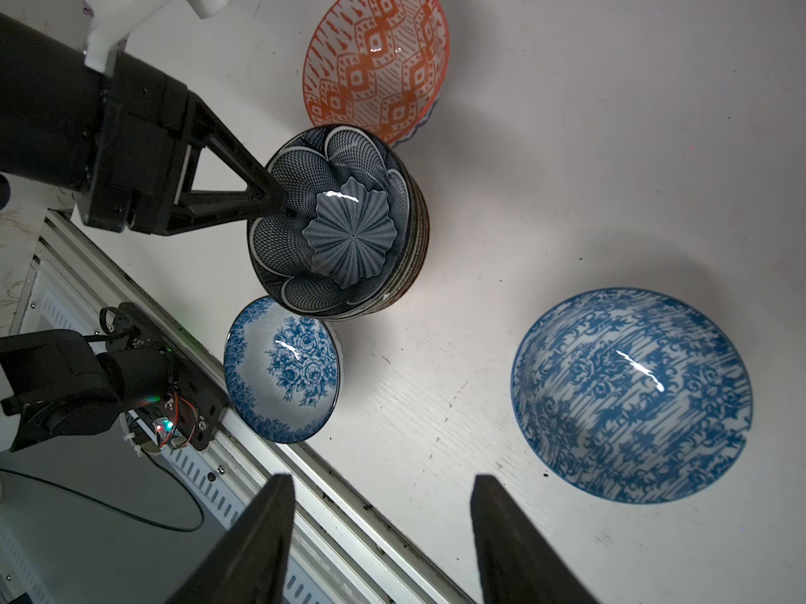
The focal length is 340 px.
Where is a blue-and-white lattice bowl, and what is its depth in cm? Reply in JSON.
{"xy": [283, 368], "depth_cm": 33.4}
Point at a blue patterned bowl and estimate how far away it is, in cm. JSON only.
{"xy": [632, 391], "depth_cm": 23.1}
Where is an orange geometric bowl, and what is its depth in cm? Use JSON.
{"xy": [378, 55], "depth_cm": 29.0}
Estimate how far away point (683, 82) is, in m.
0.228
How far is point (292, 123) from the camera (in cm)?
34.1
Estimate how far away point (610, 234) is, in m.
0.244
